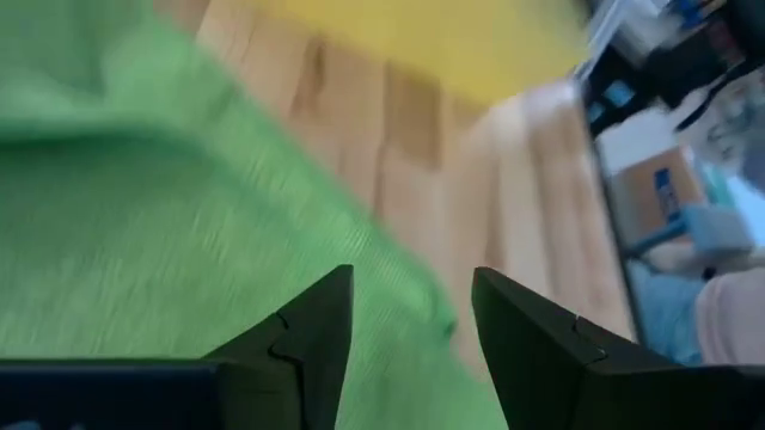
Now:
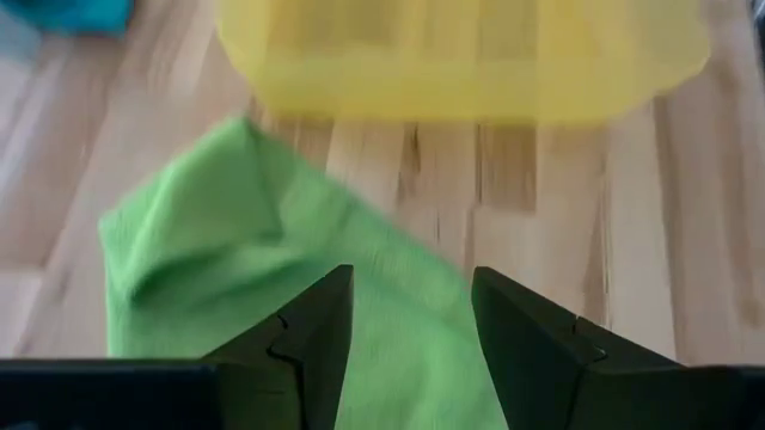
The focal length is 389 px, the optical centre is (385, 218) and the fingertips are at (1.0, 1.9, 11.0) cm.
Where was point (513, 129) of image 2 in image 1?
[419, 83]
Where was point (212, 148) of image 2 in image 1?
out of view
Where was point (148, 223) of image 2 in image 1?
out of view
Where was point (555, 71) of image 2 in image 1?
[470, 27]
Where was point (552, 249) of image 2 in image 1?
[457, 213]
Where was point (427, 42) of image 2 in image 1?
out of view
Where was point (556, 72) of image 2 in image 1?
[471, 29]
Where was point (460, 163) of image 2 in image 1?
[369, 97]
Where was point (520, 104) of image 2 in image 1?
[432, 55]
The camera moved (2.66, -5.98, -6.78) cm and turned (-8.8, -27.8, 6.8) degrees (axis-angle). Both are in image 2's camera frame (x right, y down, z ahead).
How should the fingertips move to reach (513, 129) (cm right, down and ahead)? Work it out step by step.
Same point in image 1: (419, 83)
Lens distortion: small
With the camera's turn undone = (419, 83) rotated by (8.8, 27.8, -6.8) degrees = (621, -39)
Shift in y = -39 - 129 = -168 px
Pixels from centre = -39 - 218 = -257 px
Depth = (focal length * move down - pixels from centre * move ahead) / shift = (389 * (-5.98) - (-257) * (-6.78)) / (-168) = (-2326.22 - 1742.46) / (-168) = -4068.68 / (-168) = 24.2 cm
Right of the camera = (x - centre x) * depth / focal length = (513 - 385) * 24.2 / 389 = 8.0 cm
Down from the camera = (y - centre y) * depth / focal length = (129 - 218) * 24.2 / 389 = -5.5 cm
From the fingertips = (right, down, depth) - fingertips = (8.0, -5.5, 24.2) - (1.0, 1.9, 11.0) = (7.0, -7.4, 13.2) cm
Between the fingers? no
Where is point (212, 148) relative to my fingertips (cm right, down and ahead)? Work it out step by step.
Same point in image 1: out of view, so can't triangulate
Depth by eye ≈ 21.2 cm
Right of the camera = (x - centre x) * depth / focal length = (212 - 385) * 21.2 / 389 = -9.4 cm
Down from the camera = (y - centre y) * depth / focal length = (148 - 218) * 21.2 / 389 = -3.8 cm
From the fingertips = (right, down, depth) - fingertips = (-9.4, -3.8, 21.2) - (1.0, 1.9, 11.0) = (-10.4, -5.7, 10.2) cm
Between the fingers? no
